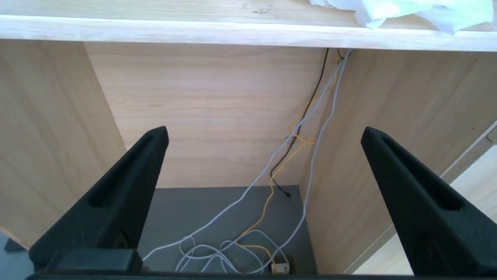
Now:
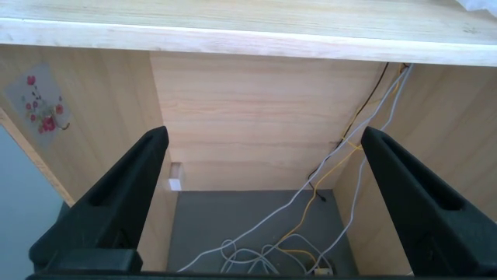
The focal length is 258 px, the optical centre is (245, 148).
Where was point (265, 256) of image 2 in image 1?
[223, 251]
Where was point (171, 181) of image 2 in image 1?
hidden
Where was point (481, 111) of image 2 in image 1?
[396, 100]
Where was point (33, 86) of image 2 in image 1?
out of view
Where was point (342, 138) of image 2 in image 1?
[298, 133]
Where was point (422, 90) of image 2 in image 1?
[356, 82]
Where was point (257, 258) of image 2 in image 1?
[214, 254]
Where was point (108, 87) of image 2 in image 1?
[17, 80]
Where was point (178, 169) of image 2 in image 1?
hidden
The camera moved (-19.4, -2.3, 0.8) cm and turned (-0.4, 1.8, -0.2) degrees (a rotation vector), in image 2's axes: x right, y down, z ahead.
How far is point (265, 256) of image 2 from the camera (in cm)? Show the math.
Match in image 1: (223, 251)
Lens distortion: small
Without the rotation = (223, 251) rotated by (0.4, -1.8, 0.2) degrees = (215, 249)
Shift in x = 215 - 265 = -50 px
Pixels from centre = 215 - 245 = -30 px
Depth = (focal length × move right - pixels from centre × move ahead) / shift = (258 × (-19.4) - (-30) × 0.8) / (-50) = (-5005.2 - (-24)) / (-50) = -4981.2 / (-50) = 99.6 cm
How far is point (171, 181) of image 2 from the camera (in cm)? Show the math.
Match in image 1: hidden, so can't triangulate
Depth by eye ≈ 98.2 cm
